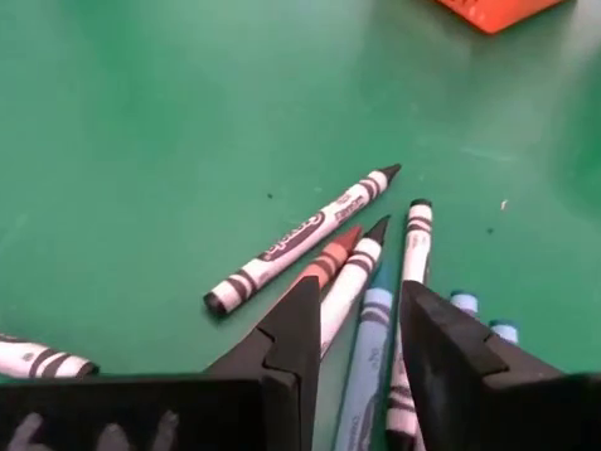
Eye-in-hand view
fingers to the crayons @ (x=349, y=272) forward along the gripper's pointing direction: 26 millimeters.
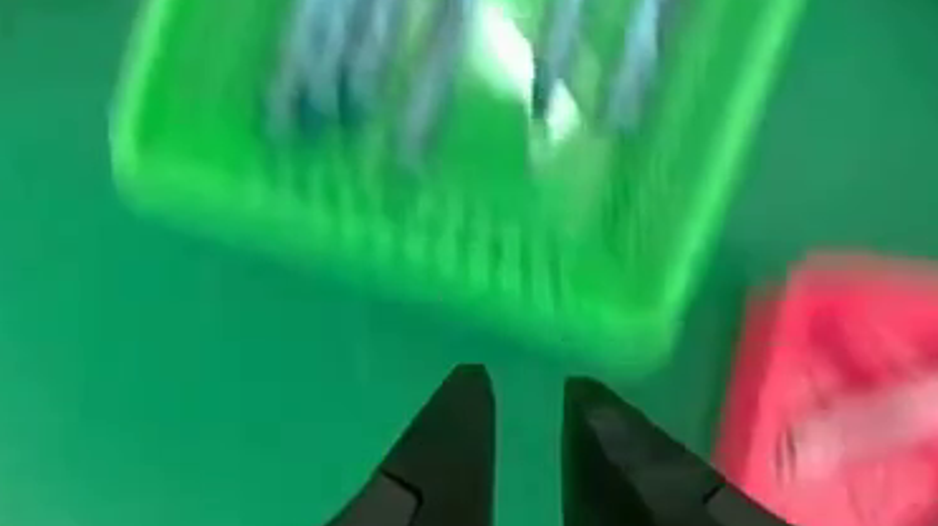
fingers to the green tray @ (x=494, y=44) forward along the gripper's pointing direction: 108 millimeters.
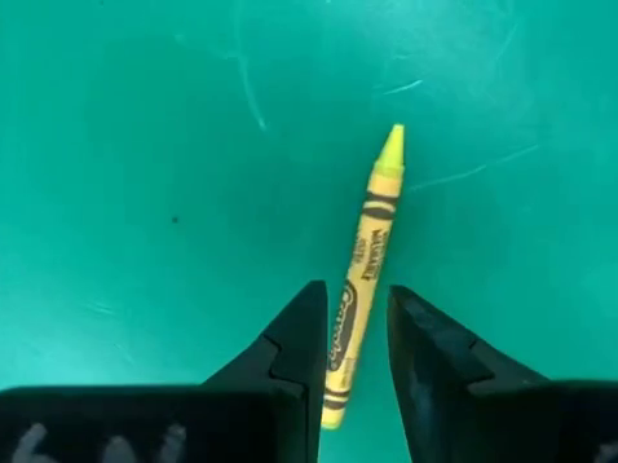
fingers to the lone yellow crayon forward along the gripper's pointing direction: 8 millimeters.
